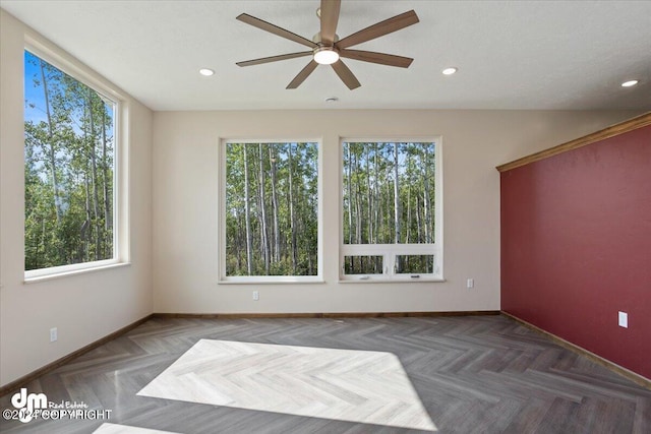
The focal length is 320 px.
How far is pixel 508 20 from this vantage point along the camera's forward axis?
2428 millimetres

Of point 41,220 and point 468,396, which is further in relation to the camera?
point 41,220

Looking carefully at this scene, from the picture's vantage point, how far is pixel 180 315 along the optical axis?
4.32 meters

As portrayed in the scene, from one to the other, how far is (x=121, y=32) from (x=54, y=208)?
1666 mm

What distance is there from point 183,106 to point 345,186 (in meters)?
2.38

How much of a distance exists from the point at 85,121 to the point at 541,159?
4.97 meters

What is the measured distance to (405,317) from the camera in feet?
14.1

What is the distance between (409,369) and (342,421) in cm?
95

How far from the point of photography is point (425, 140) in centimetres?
449

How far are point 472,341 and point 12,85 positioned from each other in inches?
186

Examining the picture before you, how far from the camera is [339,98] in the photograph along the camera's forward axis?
3.95 metres

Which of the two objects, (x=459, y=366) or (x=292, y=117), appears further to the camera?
(x=292, y=117)

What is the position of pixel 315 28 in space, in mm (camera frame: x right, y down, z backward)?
(-78, -1513, -2578)

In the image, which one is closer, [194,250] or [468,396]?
[468,396]

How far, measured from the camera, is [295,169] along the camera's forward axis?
14.7ft

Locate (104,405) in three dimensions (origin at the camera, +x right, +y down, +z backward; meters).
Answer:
(-1.55, 1.32, -2.24)

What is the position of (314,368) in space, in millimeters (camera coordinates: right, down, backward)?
(-93, 1323, -2799)

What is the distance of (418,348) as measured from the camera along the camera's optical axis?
325 cm

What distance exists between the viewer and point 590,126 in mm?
4367

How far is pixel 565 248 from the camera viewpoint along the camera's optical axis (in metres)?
3.33

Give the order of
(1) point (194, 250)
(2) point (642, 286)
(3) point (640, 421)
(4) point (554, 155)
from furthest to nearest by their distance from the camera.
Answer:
(1) point (194, 250) > (4) point (554, 155) > (2) point (642, 286) > (3) point (640, 421)

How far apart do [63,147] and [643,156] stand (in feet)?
16.5

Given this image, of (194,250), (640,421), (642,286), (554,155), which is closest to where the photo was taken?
(640,421)
